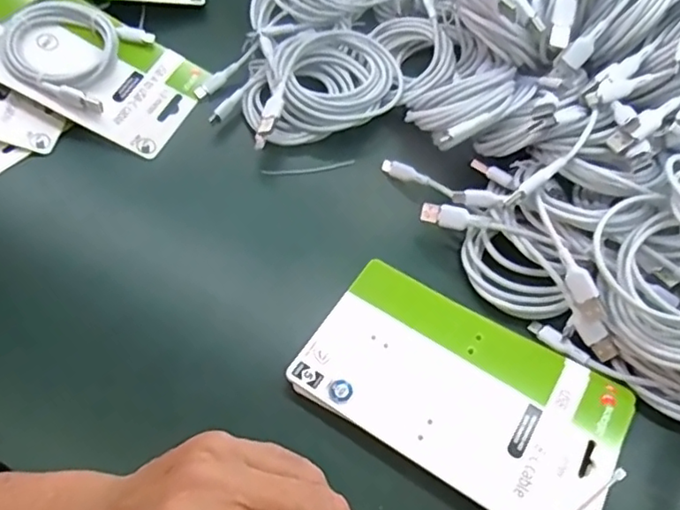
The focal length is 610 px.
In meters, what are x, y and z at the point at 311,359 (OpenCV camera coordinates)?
(-0.017, 0.061, 0.359)

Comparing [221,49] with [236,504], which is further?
[221,49]

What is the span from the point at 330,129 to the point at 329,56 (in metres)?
0.06

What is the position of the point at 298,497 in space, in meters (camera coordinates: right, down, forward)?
(-0.015, 0.086, 0.216)

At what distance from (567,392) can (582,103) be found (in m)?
0.18

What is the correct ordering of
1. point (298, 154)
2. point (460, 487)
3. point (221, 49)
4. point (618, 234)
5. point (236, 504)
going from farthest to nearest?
point (221, 49) > point (298, 154) > point (618, 234) > point (460, 487) > point (236, 504)

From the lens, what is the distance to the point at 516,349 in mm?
455

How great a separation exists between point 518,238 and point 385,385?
0.415 ft

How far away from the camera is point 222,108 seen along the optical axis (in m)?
0.46

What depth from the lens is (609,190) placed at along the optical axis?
378 millimetres

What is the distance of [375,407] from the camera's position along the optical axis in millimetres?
348

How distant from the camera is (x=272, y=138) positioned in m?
0.44

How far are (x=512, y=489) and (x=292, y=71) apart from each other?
319mm

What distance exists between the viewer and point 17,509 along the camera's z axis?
9.56 inches

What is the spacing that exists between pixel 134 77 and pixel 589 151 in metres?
0.33

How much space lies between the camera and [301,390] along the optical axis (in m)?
0.36

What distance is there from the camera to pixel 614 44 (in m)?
0.40

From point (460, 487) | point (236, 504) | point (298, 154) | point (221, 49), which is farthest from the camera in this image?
point (221, 49)

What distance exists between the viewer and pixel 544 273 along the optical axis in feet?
1.27

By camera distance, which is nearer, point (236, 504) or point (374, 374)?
point (236, 504)

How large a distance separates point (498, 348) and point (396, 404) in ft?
0.44

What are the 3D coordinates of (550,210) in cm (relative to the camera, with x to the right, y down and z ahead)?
(12.9, -2.7, 37.5)

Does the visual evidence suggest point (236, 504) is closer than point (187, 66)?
Yes
